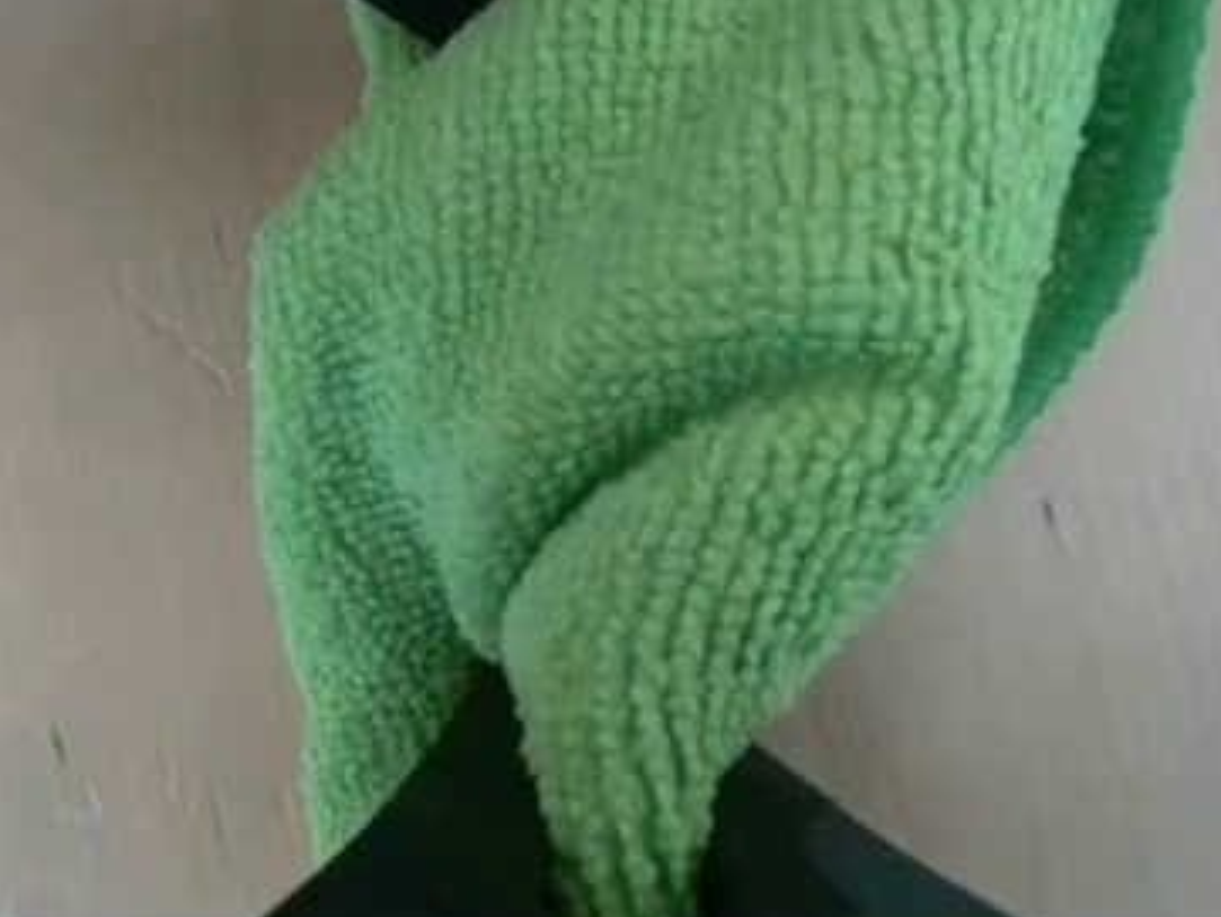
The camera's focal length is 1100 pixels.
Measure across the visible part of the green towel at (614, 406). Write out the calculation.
Physical span ≈ 6.2 cm
Edges: (262, 234), (915, 554)
Span in the image = sqrt((915 - 262)^2 + (554 - 234)^2) = 727 px
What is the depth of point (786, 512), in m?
0.08
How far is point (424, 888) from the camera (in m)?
0.06
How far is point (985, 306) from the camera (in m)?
0.08
